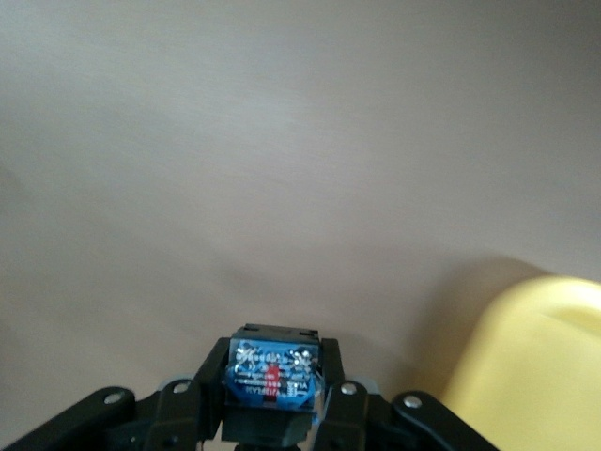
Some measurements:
### Quick one: depth of the spot at (248,320)? (Unit: metres)
0.215

### What's the depth to the spot at (232,425)? (Unit: metres)
0.127

### At what distance from the camera does the spot at (550,114) appear? (Unit: metres)
0.192

### what depth is the spot at (43,318) at
(Unit: metres)
0.228

